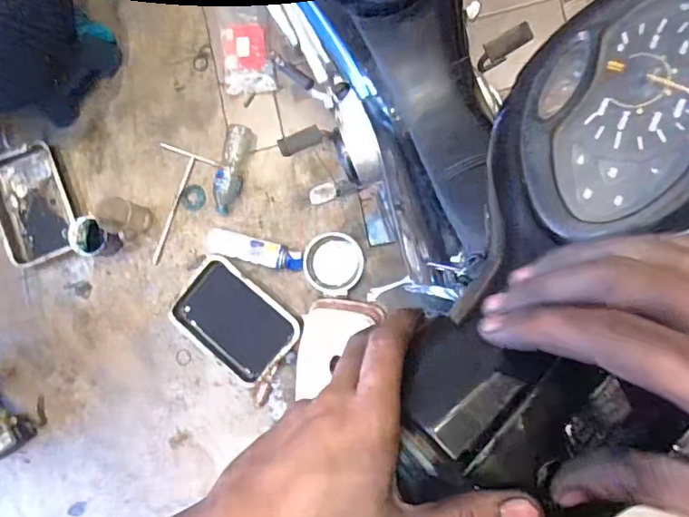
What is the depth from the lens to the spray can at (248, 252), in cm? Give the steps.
Edges: (206, 238), (303, 263)
True size parallel to the image plane: about 25.2 cm
Size in pixels = sqrt((303 - 206)^2 + (263 - 238)^2) = 100 px
Focal length: about 510 px
Distance = focal length * true size / size in pixels = 510 * 25.2 / 100 = 128.5 cm
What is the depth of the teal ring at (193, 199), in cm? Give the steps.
Edges: (193, 184), (193, 211)
True size parallel to the image plane: about 7.1 cm
Size in pixels = 211 - 184 = 27 px
Distance = focal length * true size / size in pixels = 510 * 7.1 / 27 = 134.1 cm
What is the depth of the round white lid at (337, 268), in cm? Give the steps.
Edges: (334, 232), (334, 297)
True size parallel to the image plane: about 16.4 cm
Size in pixels = 297 - 232 = 65 px
Distance = focal length * true size / size in pixels = 510 * 16.4 / 65 = 128.7 cm
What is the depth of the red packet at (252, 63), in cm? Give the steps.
Edges: (246, 22), (252, 94)
True size parallel to the image plane: about 18.6 cm
Size in pixels = sqrt((252 - 246)^2 + (94 - 22)^2) = 72 px
Distance = focal length * true size / size in pixels = 510 * 18.6 / 72 = 131.8 cm
